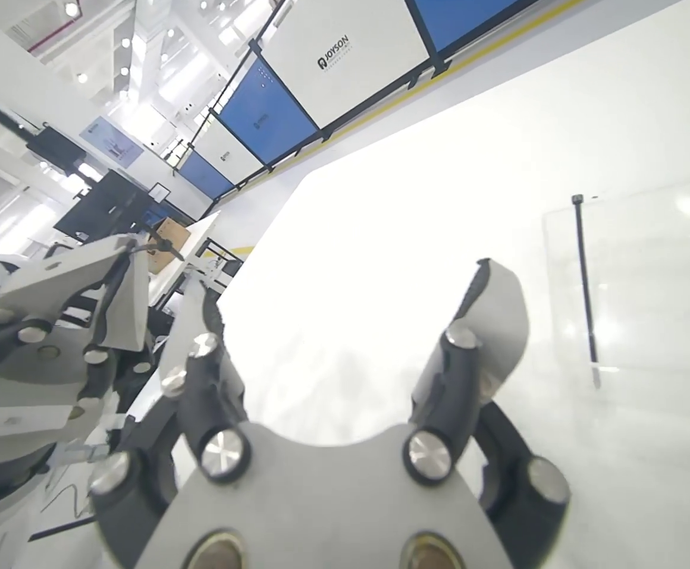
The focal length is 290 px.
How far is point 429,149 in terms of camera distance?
35.5cm

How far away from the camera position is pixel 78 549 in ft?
5.631

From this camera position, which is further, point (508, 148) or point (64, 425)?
point (508, 148)

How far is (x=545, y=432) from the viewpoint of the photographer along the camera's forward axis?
143 mm

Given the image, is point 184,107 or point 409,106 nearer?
point 409,106

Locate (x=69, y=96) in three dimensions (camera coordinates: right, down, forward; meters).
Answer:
(-3.484, -2.391, 3.122)

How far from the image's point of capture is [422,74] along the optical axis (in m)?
2.019

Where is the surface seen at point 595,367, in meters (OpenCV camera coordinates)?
(0.129, 0.042, 0.143)

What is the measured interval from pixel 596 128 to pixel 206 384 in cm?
31.6

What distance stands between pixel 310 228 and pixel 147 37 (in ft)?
20.514

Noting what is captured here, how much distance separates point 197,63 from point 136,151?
2.234m

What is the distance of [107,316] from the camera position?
117 millimetres

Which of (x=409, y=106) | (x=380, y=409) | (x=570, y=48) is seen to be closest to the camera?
(x=380, y=409)

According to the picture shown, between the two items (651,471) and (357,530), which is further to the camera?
(651,471)

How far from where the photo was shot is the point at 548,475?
0.069 metres

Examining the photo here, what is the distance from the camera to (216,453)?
56mm

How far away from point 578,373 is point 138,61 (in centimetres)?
671.7

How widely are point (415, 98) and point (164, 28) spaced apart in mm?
5045

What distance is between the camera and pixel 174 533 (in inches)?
1.88

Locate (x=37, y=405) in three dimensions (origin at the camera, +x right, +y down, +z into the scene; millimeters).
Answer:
(-146, 57, 124)

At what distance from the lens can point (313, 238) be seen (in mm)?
431

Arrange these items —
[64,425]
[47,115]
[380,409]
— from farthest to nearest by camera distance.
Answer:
[47,115], [380,409], [64,425]

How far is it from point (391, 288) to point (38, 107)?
514.1cm
